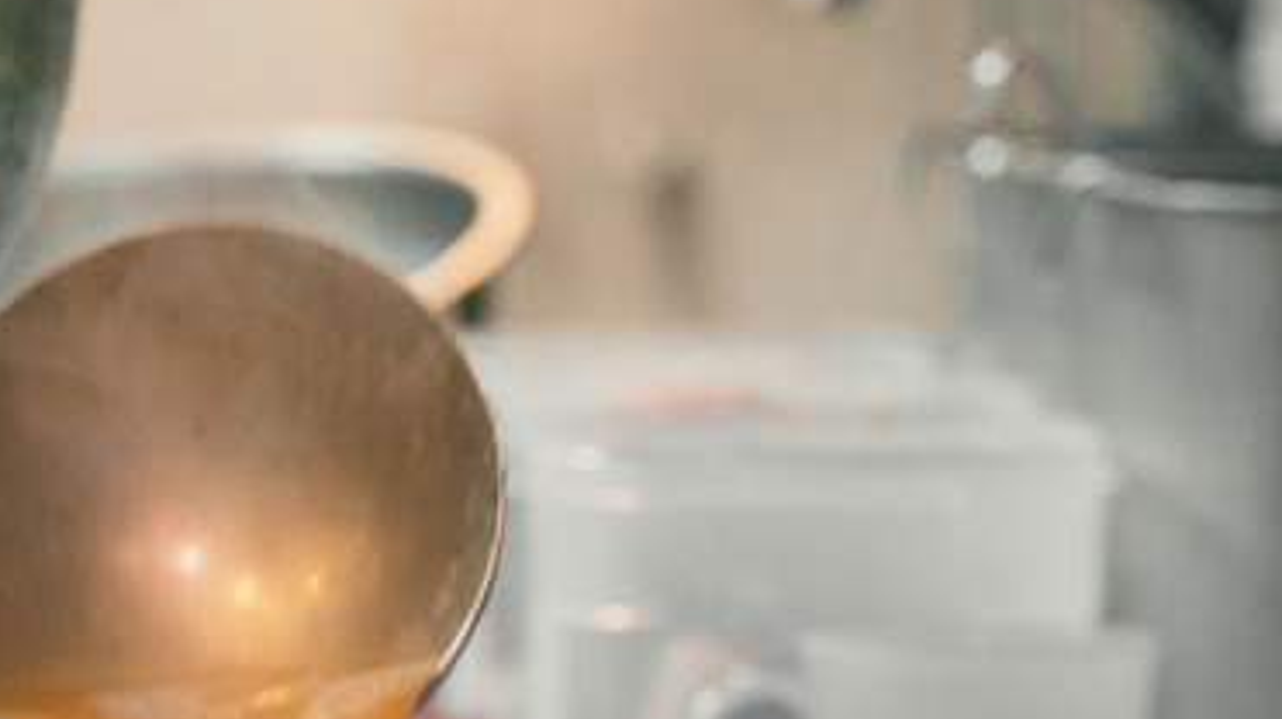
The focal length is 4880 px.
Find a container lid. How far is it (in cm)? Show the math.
Location: (768, 419)
Opposite edges: (492, 399), (1100, 440)
Span in pixels = sqrt((1100 - 492)^2 + (440 - 399)^2) = 609 px
Actual span: about 17.7 cm
Distance from the camera = focal length * actual span / span in pixels = 4880 * 17.7 / 609 = 141.8 cm
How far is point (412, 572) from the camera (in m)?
0.936
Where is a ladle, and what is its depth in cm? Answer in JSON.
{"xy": [81, 437], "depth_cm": 93.8}
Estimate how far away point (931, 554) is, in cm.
130.2
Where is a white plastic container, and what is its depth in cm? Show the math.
Location: (748, 547)
Opposite edges: (478, 665), (1066, 416)
Span in pixels = sqrt((1066 - 478)^2 + (665 - 416)^2) = 639 px
Actual span: about 17.0 cm
Distance from the camera = focal length * actual span / span in pixels = 4880 * 17.0 / 639 = 129.8 cm
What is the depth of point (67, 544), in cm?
93.4
